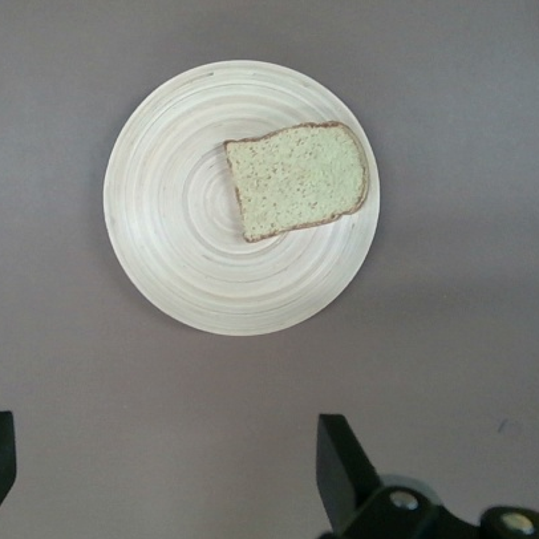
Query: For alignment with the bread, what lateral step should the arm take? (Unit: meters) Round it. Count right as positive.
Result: 0.12
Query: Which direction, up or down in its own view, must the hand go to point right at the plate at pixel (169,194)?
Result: up
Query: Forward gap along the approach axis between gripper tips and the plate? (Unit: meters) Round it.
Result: 0.44
